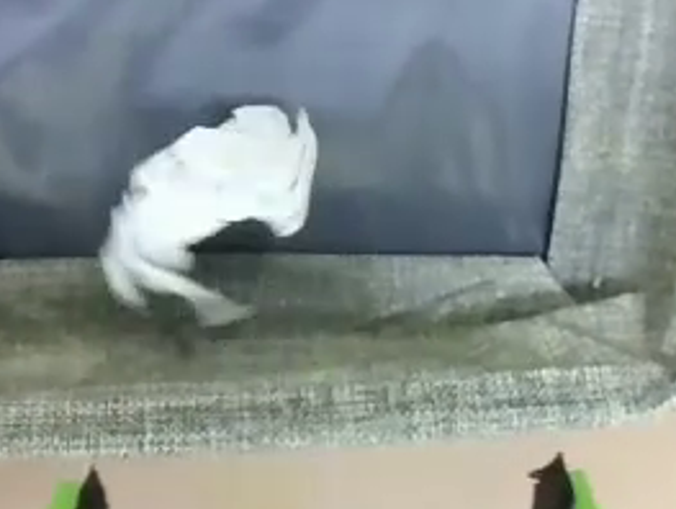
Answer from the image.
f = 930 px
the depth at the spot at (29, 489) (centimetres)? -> 33.9 centimetres
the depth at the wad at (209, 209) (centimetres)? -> 28.8 centimetres
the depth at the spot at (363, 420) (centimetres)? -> 26.1 centimetres
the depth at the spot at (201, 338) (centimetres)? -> 30.4 centimetres
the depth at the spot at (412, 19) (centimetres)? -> 28.9 centimetres
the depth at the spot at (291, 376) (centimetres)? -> 27.4 centimetres
